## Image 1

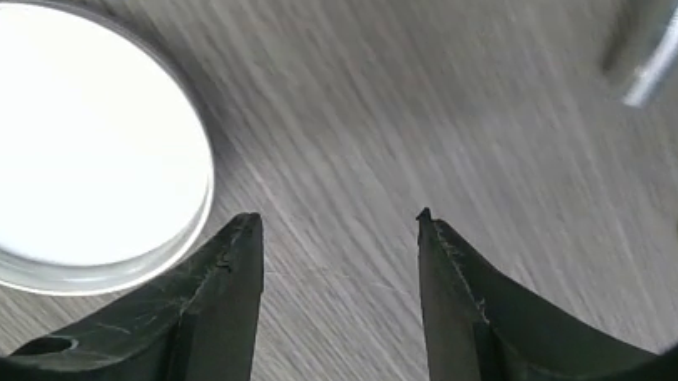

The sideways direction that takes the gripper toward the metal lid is left.
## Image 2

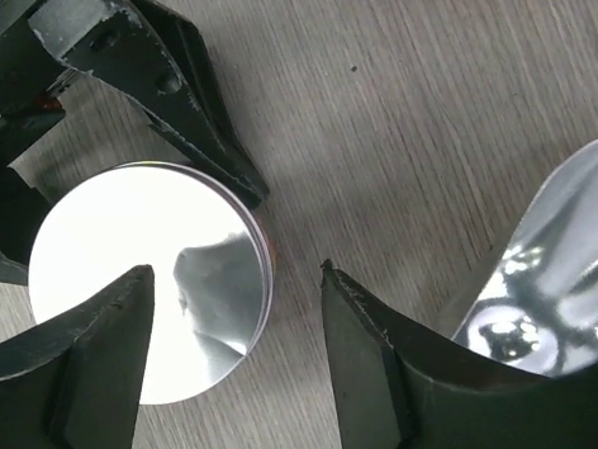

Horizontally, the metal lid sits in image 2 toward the left.
